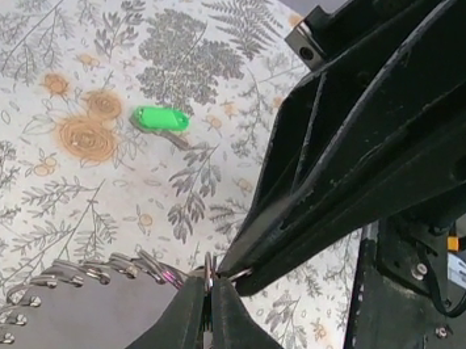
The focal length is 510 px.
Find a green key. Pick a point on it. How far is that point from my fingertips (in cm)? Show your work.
Where the fingertips would meet: at (205, 288), depth ≈ 14.9 cm
Green key: at (159, 120), depth ≈ 40.7 cm
Ahead = object depth - fingertip depth = 40.7 - 14.9 = 25.8 cm
Right of the fingertips ≈ -4.3 cm
Down from the fingertips ≈ -10.2 cm
Straight-line distance = √(ahead² + right² + down²) = √(25.8² + (-4.3)² + (-10.2)²) = 28.1 cm
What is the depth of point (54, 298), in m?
0.172
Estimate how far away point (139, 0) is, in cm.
49.9
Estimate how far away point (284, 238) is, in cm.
16.0
